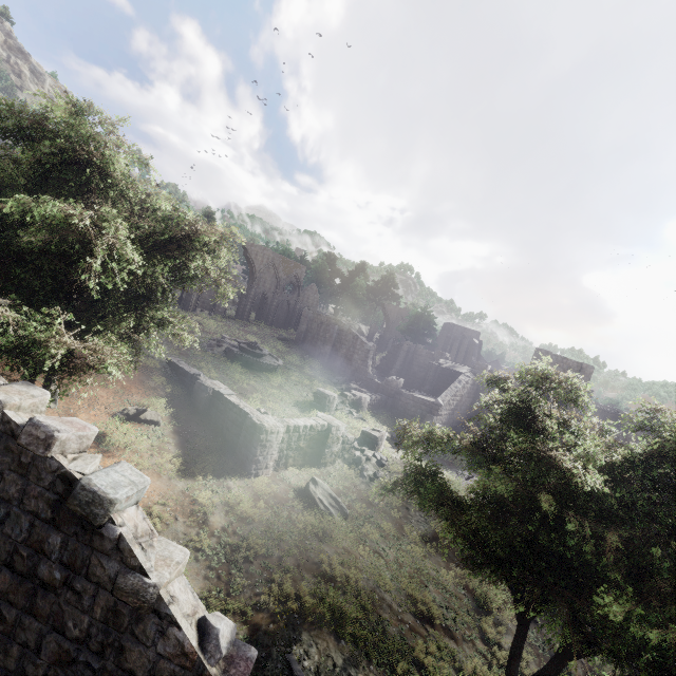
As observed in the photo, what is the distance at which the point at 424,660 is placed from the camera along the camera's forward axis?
32.3 feet

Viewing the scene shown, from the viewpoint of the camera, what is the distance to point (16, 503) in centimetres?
537

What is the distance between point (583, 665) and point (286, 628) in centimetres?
1133

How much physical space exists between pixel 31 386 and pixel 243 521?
8.72m

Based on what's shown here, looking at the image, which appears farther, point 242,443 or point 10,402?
point 242,443

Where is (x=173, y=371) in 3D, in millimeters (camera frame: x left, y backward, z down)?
(10220, -21031, 2070)

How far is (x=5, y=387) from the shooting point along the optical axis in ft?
19.4

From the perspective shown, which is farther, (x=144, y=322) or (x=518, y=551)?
(x=144, y=322)

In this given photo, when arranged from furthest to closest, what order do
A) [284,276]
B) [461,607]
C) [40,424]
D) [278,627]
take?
[284,276] → [461,607] → [278,627] → [40,424]

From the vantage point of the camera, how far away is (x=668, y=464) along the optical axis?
7379 millimetres

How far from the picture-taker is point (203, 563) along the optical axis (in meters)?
10.1

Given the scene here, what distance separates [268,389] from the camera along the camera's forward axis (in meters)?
25.3

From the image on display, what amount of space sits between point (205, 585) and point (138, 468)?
497 centimetres

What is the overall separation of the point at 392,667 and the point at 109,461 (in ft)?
36.4

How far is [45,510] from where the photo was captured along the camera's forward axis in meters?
5.27

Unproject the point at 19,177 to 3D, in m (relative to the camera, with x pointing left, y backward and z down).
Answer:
(7.33, -7.78, -3.68)

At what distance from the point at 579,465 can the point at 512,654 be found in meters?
6.85

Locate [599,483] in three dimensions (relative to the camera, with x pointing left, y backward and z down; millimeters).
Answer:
(-5320, -6879, 2956)

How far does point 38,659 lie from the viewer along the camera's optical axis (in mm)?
5195

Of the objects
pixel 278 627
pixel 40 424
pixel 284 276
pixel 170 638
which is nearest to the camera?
pixel 170 638

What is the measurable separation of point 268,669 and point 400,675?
3.71 metres

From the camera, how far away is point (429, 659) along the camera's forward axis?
33.0 feet
